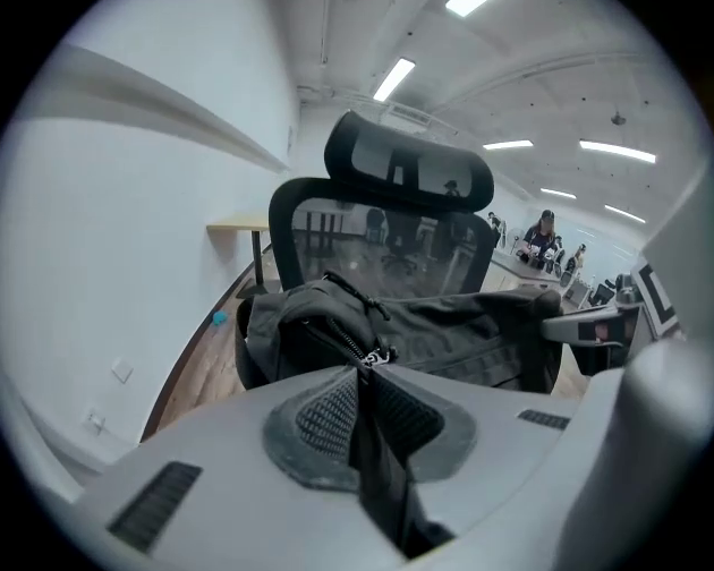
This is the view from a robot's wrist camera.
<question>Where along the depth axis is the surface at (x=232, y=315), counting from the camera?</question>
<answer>Its depth is about 1.209 metres.</answer>
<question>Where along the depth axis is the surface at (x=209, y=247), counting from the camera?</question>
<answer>Its depth is about 1.054 metres.</answer>
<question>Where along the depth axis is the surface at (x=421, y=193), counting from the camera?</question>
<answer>Its depth is about 0.308 metres.</answer>
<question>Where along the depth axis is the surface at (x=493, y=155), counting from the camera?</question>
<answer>Its depth is about 3.030 metres.</answer>
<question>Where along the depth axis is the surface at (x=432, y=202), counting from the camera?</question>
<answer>Its depth is about 0.317 metres.</answer>
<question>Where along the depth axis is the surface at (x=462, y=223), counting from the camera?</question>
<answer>Its depth is about 0.356 metres.</answer>
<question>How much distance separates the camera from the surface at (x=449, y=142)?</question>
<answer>I'd estimate 2.880 metres.</answer>
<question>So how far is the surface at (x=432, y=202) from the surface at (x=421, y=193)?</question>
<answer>My estimate is 0.032 metres.</answer>
